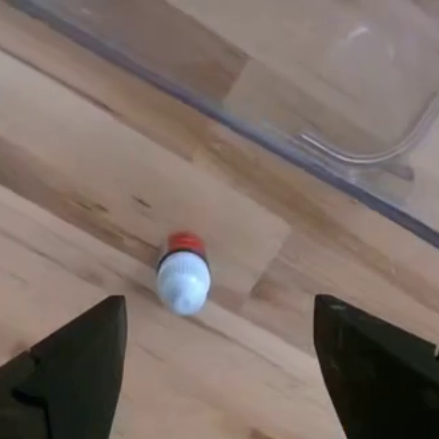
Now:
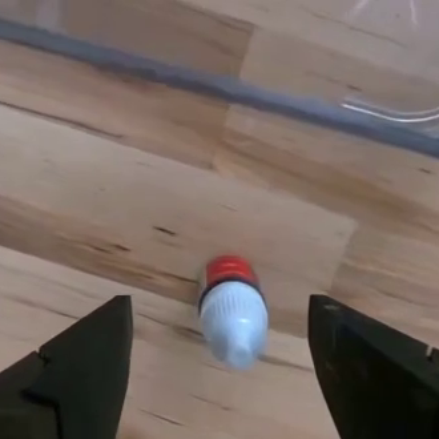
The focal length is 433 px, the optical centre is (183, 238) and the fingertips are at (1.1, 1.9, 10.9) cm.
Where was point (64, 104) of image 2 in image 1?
[78, 75]
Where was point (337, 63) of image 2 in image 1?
[304, 102]
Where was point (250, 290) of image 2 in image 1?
[201, 264]
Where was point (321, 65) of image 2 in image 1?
[291, 101]
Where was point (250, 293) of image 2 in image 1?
[201, 266]
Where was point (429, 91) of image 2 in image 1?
[365, 140]
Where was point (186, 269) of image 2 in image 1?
[151, 236]
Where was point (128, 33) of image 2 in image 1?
[147, 35]
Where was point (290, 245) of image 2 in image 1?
[238, 235]
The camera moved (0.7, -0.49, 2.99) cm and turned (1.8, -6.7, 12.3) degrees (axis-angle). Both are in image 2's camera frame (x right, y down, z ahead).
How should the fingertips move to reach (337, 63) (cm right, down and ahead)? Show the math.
In image 1: (304, 102)
Lens distortion: small, but the shift is too small to rely on once the turn is undone
Depth by eye ≈ 12.4 cm
Right of the camera = (x - centre x) × depth / focal length = (337 - 183) × 12.4 / 433 = 4.4 cm
Down from the camera = (y - centre y) × depth / focal length = (63 - 238) × 12.4 / 433 = -5.0 cm
Offset = (right, down, depth) - fingertips = (4.4, -5.0, 12.4) - (1.1, 1.9, 10.9) = (3.3, -6.9, 1.5) cm
Between the fingers? no
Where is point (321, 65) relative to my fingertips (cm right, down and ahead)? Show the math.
In image 1: (291, 101)
Lens distortion: small
Without the rotation = (291, 101) rotated by (-1.8, 6.7, -12.3) degrees = (313, 86)
Parallax in y = 86 - 65 = 21 px
Pixels from centre = 86 - 238 = -152 px
Depth = (focal length × move down - pixels from centre × move ahead) / parallax = (433 × (-0.49) - (-152) × 2.99) / 21 = (-212.17 - (-454.48)) / 21 = 242.31 / 21 = 11.5 cm
Right of the camera = (x - centre x) × depth / focal length = (321 - 183) × 11.5 / 433 = 3.7 cm
Down from the camera = (y - centre y) × depth / focal length = (65 - 238) × 11.5 / 433 = -4.6 cm
Offset = (right, down, depth) - fingertips = (3.7, -4.6, 11.5) - (1.1, 1.9, 10.9) = (2.6, -6.5, 0.6) cm
Between the fingers? no
